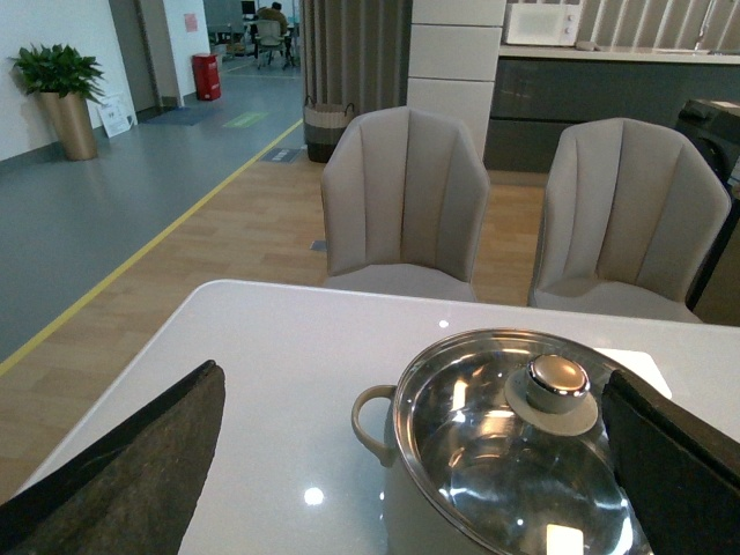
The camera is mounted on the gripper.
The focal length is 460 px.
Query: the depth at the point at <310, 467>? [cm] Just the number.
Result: 49
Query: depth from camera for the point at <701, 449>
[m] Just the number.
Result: 0.07
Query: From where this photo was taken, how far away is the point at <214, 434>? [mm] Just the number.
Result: 95
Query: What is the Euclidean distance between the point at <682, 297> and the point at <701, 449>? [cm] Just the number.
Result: 154
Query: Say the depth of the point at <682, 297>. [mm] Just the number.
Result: 1344
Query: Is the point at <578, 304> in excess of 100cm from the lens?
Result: Yep
